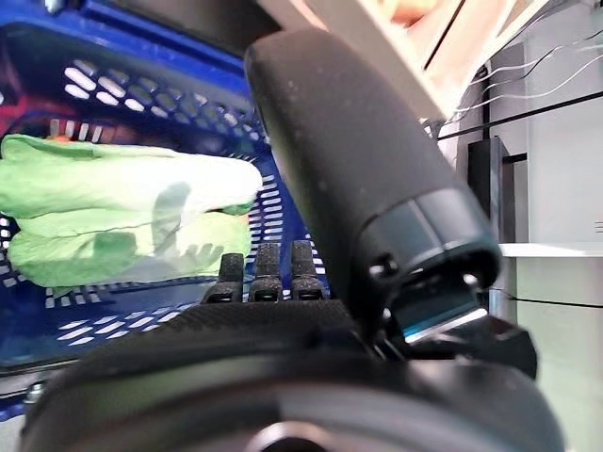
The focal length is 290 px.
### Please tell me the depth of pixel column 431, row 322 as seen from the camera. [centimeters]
approx. 5.8 cm

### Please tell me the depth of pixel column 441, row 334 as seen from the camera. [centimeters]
approx. 5.8 cm

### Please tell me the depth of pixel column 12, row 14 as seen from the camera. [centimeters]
approx. 17.5 cm

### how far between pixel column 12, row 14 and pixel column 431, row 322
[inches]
approx. 11.1 in

